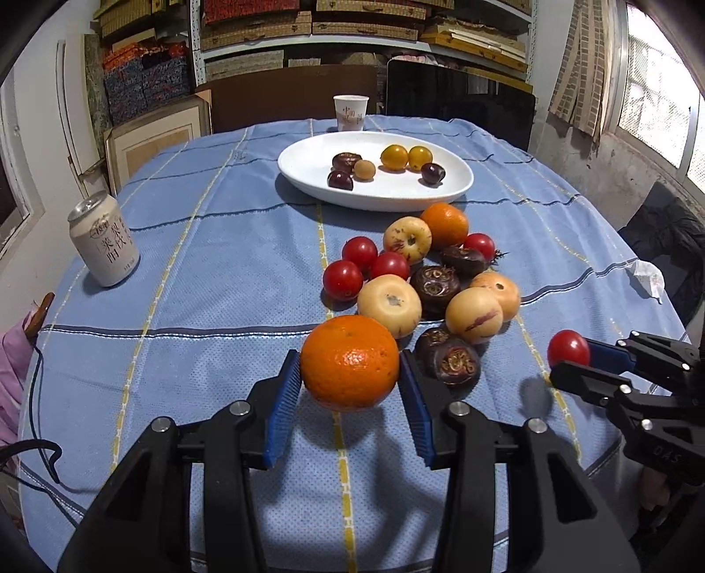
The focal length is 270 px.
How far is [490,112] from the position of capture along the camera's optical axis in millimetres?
1143

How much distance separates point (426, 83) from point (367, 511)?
1513 mm

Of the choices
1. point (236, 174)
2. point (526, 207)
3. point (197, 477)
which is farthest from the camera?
point (236, 174)

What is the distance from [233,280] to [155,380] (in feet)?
0.350

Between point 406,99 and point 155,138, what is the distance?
1270 mm

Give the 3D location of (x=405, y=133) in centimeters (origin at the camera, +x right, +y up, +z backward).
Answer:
(13.0, 35.7, -53.3)

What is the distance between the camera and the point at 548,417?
0.444ft

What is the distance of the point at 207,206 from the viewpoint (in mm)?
302

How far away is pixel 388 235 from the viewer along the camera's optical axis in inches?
8.55

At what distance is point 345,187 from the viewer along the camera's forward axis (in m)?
0.283

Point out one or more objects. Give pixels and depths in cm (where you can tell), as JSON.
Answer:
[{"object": "paper cup", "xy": [350, 113], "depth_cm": 46.4}, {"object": "drink can", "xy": [104, 243]}, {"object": "crumpled tissue", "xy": [648, 276]}, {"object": "white oval plate", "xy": [309, 154], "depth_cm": 36.1}, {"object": "cable", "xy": [40, 445]}, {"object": "tomato", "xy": [569, 348], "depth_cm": 11.6}]

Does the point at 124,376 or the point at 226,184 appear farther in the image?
the point at 226,184

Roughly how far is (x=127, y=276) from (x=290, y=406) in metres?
0.256

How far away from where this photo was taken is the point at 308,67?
3.154 feet

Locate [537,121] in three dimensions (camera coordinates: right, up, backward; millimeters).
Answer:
(1254, 1117, -1198)

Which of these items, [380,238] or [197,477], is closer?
[197,477]

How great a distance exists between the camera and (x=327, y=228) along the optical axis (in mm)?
267

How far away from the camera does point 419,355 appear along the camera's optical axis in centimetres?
15.7
